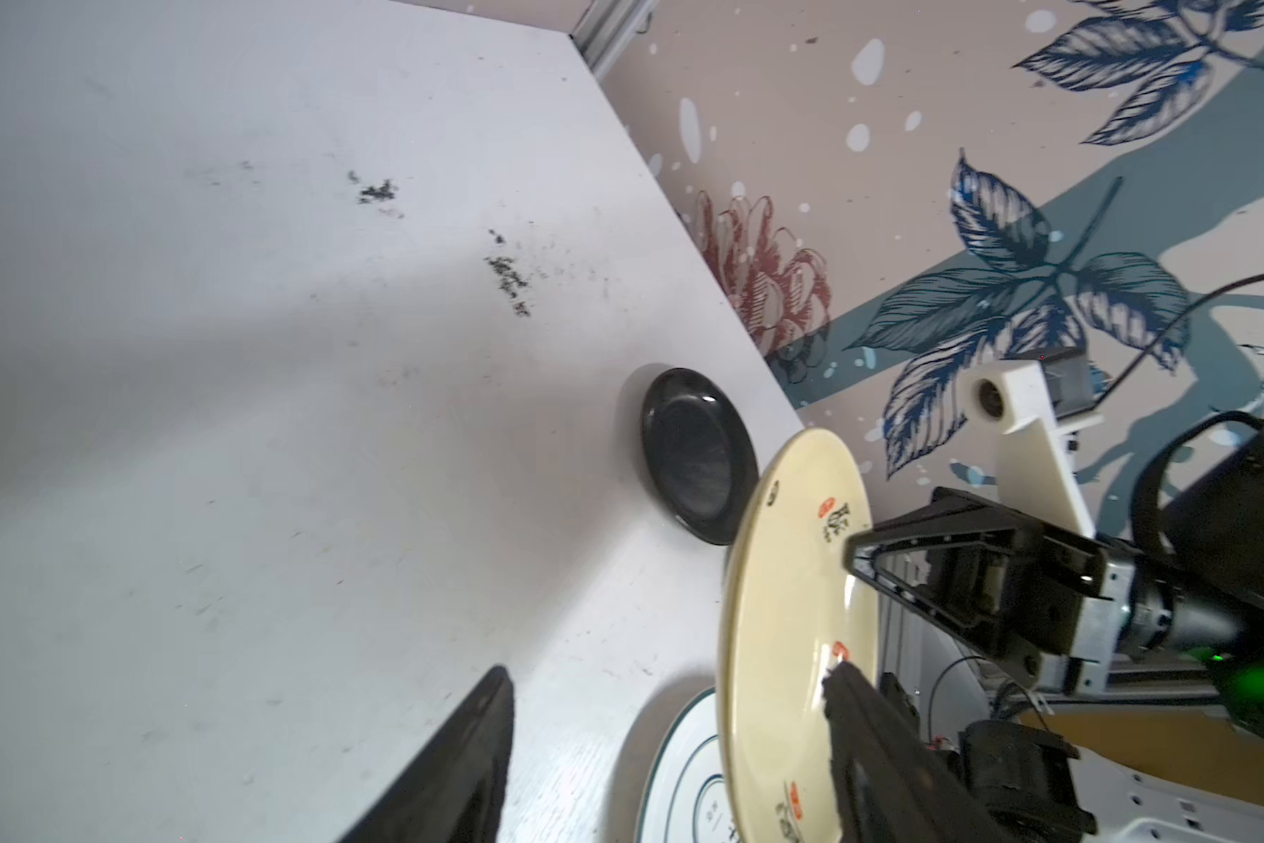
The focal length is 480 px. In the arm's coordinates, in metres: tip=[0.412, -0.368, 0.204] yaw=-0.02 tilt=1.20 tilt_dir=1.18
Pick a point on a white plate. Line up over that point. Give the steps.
White plate: pixel (688, 813)
Going straight down, the gripper lands at: (368, 724)
Offset right in the picture ≈ 0.194 m
Offset up in the picture ≈ -0.040 m
Picture right, in the arm's axes = (cos(yaw), sin(yaw)) = (cos(-0.02), sin(-0.02)) = (1.000, -0.020)
Picture up, in the arm's axes = (-sin(yaw), cos(yaw)) = (0.020, 1.000)
Move = offset right · picture right + offset up · picture up = 0.194 · (1.000, -0.020) + (-0.040) · (0.020, 1.000) = (0.193, -0.044) m
New position = tip + move = (0.412, -0.368) + (0.193, -0.044) = (0.605, -0.412) m
Distance to move = √(0.193² + (-0.044)²) = 0.198 m
Already lined up (within 0.02 m)? 0.198 ≥ 0.02, so no
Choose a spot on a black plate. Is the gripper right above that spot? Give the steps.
Black plate: pixel (697, 442)
Going straight down, the gripper lands at: (368, 724)
Offset right in the picture ≈ 0.205 m
Offset up in the picture ≈ 0.208 m
Picture right, in the arm's axes = (cos(yaw), sin(yaw)) = (cos(-0.02), sin(-0.02)) = (1.000, -0.020)
Picture up, in the arm's axes = (-sin(yaw), cos(yaw)) = (0.020, 1.000)
Move = offset right · picture right + offset up · picture up = 0.205 · (1.000, -0.020) + 0.208 · (0.020, 1.000) = (0.209, 0.204) m
New position = tip + move = (0.412, -0.368) + (0.209, 0.204) = (0.621, -0.164) m
Distance to move = √(0.209² + 0.204²) = 0.292 m
Lined up (within 0.02 m)? 0.292 ≥ 0.02, so no
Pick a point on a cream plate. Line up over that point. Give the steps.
Cream plate: pixel (800, 619)
Going straight down, the gripper lands at: (368, 724)
Offset right in the picture ≈ 0.111 m
Offset up in the picture ≈ 0.033 m
Picture right, in the arm's axes = (cos(yaw), sin(yaw)) = (cos(-0.02), sin(-0.02)) = (1.000, -0.020)
Picture up, in the arm's axes = (-sin(yaw), cos(yaw)) = (0.020, 1.000)
Move = offset right · picture right + offset up · picture up = 0.111 · (1.000, -0.020) + 0.033 · (0.020, 1.000) = (0.112, 0.031) m
New position = tip + move = (0.412, -0.368) + (0.112, 0.031) = (0.524, -0.337) m
Distance to move = √(0.112² + 0.031²) = 0.116 m
Already lined up (within 0.02 m)? 0.116 ≥ 0.02, so no
